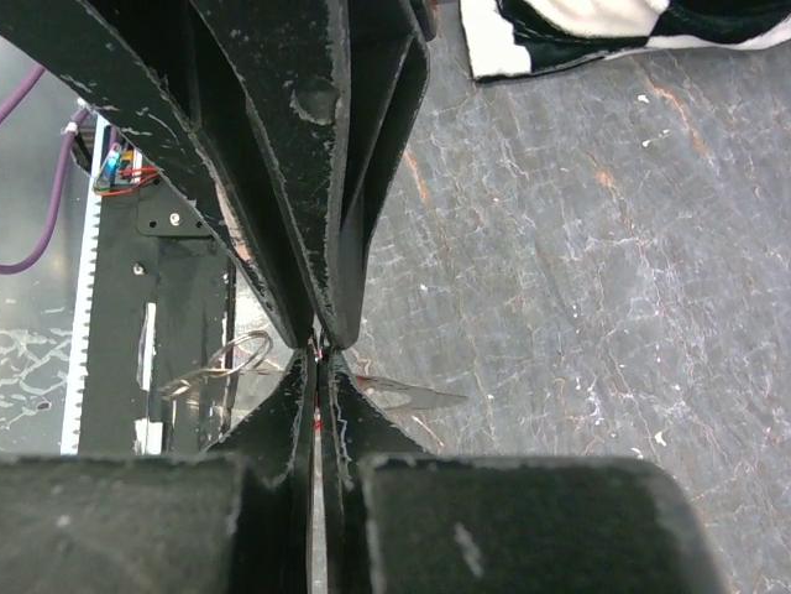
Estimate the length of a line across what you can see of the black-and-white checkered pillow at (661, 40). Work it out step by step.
Physical size ≈ 30.0 cm
Edge pixels: (467, 40), (787, 40)
Size in the image = 787 - 467 = 320 px
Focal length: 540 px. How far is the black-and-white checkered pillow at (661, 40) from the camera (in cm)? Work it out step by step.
Depth = focal length · physical size / size in the image = 540 · 30.0 / 320 = 50.6 cm
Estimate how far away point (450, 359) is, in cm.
44.4
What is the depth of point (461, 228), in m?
0.471
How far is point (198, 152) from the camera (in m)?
0.101
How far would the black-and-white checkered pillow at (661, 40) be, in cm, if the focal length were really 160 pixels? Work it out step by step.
Depth = focal length · physical size / size in the image = 160 · 30.0 / 320 = 15.0 cm
